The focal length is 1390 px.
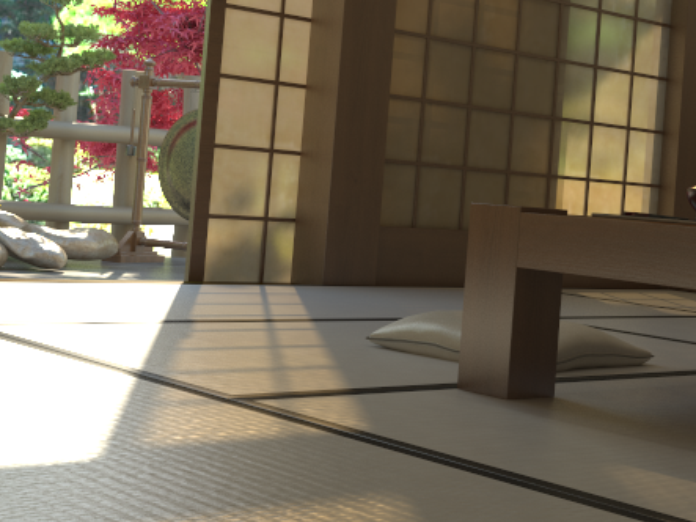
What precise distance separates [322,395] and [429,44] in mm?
3189

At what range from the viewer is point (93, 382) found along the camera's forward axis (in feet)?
7.90

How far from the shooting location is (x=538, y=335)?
258cm

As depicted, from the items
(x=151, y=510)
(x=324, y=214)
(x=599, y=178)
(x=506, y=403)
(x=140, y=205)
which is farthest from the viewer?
(x=140, y=205)

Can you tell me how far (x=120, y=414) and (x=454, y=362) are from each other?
1.08 m

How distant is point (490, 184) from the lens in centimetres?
571

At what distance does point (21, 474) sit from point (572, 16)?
4.66 meters

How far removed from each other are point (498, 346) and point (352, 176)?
2.61 meters

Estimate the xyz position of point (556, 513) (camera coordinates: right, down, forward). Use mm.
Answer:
(246, 295, 1655)

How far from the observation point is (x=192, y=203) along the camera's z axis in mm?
4923

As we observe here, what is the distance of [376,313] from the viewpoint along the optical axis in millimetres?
4078

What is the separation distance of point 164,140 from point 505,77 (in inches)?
85.7

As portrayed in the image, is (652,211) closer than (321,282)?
No

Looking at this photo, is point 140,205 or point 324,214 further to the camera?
point 140,205

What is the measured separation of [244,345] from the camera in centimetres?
309

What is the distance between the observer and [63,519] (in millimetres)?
1480

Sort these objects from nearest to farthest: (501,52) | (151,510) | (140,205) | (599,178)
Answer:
(151,510) → (501,52) → (599,178) → (140,205)

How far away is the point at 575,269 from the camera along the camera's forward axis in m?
2.41

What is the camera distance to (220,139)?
16.3 ft

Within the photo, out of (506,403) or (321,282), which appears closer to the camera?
(506,403)

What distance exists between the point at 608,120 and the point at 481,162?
0.82 meters

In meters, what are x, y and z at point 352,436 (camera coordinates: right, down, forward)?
(0.01, 0.25, 2.07)

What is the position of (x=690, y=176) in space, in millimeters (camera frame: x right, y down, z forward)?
(1599, -390, 6421)
